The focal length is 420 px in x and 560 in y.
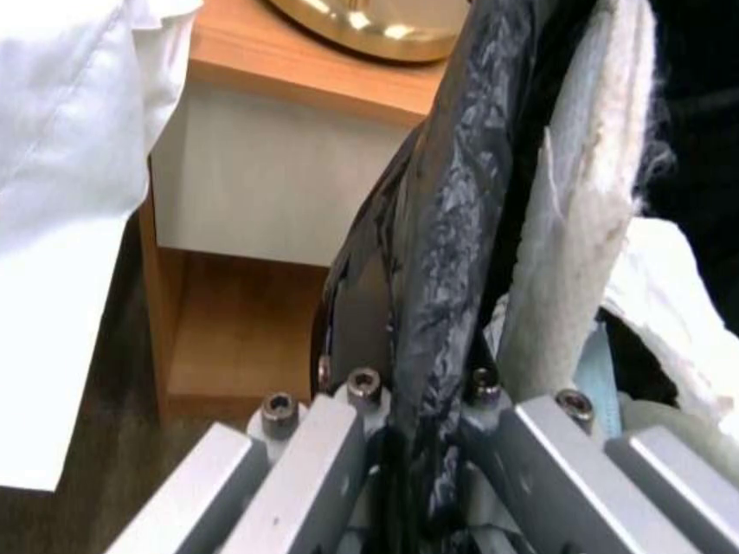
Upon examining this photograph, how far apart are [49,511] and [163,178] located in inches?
15.28

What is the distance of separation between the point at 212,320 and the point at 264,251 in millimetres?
252

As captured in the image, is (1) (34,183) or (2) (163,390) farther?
(2) (163,390)

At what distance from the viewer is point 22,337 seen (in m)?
0.14

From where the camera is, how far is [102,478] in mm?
544

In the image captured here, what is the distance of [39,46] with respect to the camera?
11.3 centimetres

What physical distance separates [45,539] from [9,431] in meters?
0.49

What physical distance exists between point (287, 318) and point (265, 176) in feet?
1.05

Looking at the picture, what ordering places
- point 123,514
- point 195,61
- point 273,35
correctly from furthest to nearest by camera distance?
point 123,514 > point 273,35 > point 195,61

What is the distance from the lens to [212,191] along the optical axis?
375mm

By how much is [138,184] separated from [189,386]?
17.94 inches

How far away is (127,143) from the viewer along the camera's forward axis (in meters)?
0.15

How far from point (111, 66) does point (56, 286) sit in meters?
0.06

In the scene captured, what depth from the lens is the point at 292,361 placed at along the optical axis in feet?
2.08

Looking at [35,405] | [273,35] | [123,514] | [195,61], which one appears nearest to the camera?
[35,405]

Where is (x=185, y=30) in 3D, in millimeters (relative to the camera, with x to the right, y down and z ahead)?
(-122, -122, 275)

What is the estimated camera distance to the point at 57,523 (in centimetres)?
50.5

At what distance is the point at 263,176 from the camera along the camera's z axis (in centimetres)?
37.1

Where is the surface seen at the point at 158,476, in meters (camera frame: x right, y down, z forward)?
(-0.287, 0.204, 0.563)

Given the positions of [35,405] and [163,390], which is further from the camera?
[163,390]

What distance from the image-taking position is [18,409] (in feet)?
0.45

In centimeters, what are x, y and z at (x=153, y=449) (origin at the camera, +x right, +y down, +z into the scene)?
(-30.3, 18.2, 58.0)

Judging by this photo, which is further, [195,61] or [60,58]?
[195,61]
